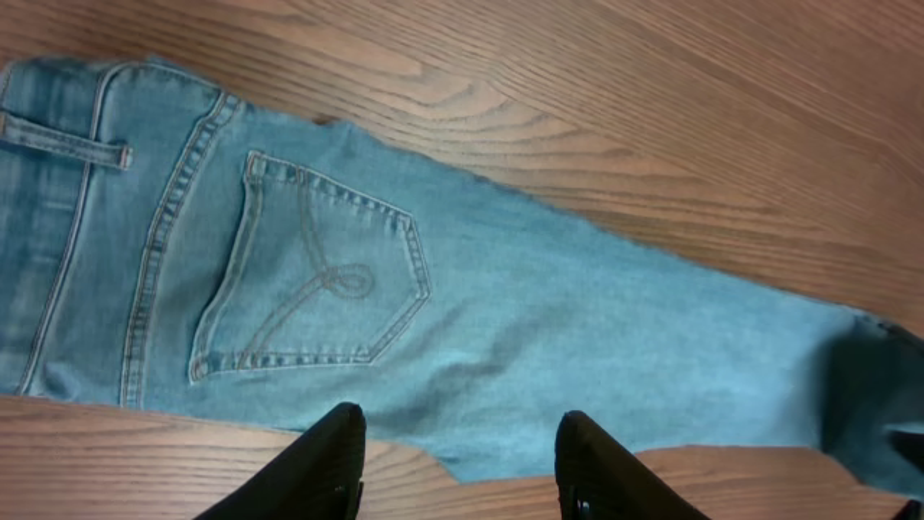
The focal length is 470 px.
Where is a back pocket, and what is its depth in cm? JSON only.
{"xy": [322, 293], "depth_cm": 31.2}
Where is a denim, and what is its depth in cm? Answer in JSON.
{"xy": [264, 269], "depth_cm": 29.2}
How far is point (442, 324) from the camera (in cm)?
34.9
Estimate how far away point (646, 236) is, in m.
0.412
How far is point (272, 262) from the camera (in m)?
0.293
